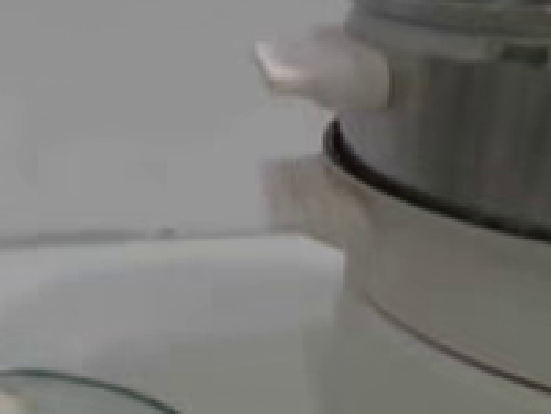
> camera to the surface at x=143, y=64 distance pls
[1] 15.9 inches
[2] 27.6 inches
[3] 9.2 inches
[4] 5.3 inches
2
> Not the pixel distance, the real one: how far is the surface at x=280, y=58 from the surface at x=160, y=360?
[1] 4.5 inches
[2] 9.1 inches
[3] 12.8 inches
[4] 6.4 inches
2
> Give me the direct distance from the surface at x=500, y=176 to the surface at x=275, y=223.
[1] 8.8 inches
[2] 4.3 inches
2
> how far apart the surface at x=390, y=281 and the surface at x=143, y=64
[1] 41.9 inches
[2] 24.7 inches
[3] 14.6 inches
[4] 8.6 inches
3
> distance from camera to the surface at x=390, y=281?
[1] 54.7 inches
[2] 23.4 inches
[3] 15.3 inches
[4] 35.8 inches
3
